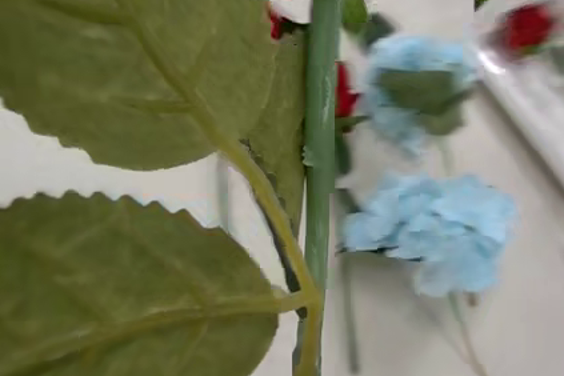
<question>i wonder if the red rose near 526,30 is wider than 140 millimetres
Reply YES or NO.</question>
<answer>NO</answer>
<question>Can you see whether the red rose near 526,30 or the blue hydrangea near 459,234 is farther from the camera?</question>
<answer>red rose</answer>
